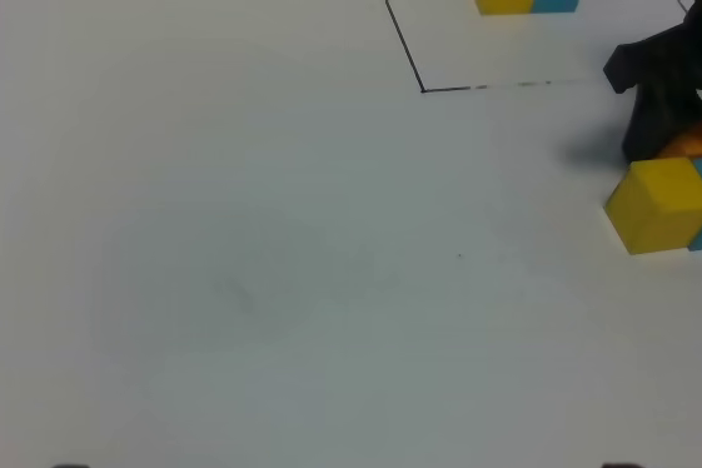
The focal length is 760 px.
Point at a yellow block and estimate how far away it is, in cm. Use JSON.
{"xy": [663, 203], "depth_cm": 43.4}
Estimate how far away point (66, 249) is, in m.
0.425
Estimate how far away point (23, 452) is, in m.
0.357
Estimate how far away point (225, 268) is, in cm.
42.8
